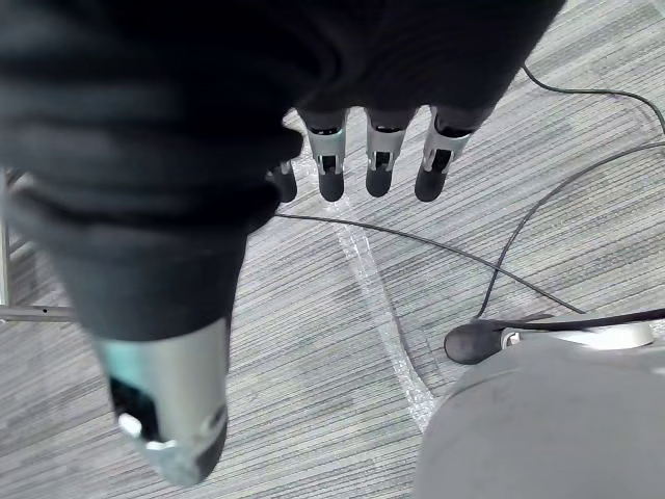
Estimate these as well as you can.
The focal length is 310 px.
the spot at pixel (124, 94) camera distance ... 4.2 cm.
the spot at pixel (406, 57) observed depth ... 7.0 cm.
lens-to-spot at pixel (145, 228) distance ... 5.0 cm.
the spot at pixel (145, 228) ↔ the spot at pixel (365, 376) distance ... 63.7 cm.
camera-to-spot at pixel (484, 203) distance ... 60.5 cm.
